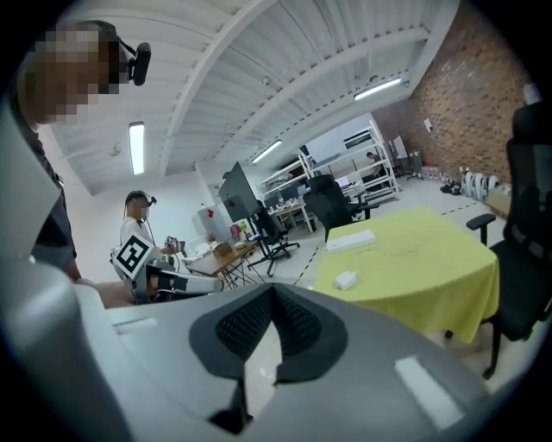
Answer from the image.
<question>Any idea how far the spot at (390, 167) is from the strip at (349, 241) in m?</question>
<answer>3.08 m.</answer>
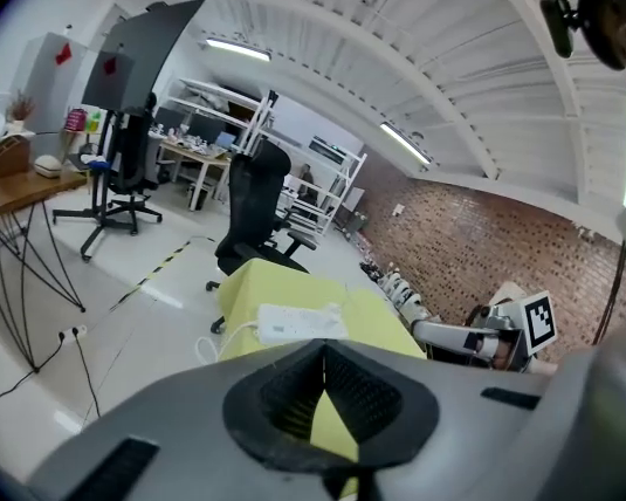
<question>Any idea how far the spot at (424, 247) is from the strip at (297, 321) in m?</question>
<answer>3.25 m.</answer>
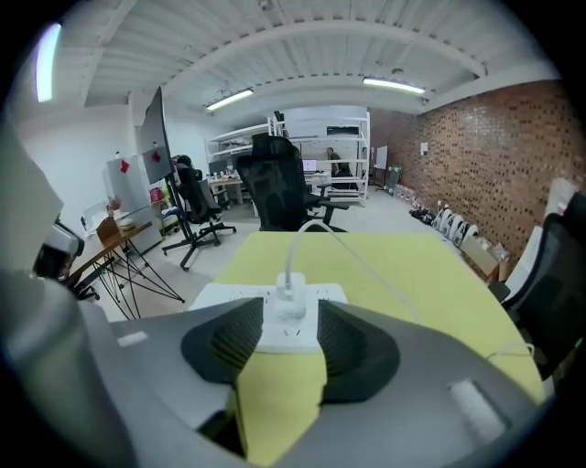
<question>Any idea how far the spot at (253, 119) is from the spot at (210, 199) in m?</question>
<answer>3.68 m.</answer>
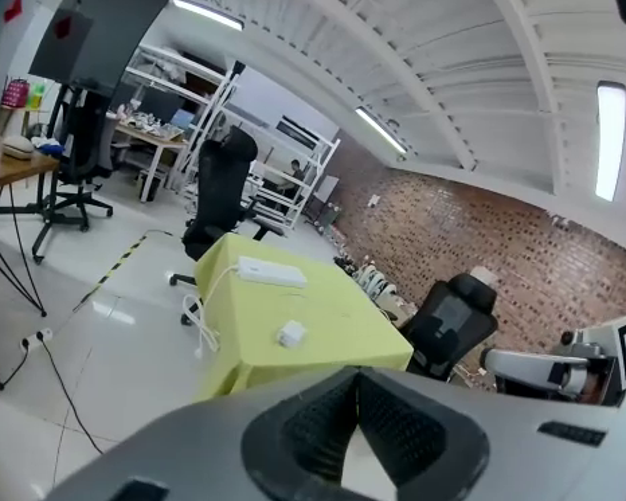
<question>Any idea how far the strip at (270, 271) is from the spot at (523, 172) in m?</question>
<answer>3.39 m.</answer>
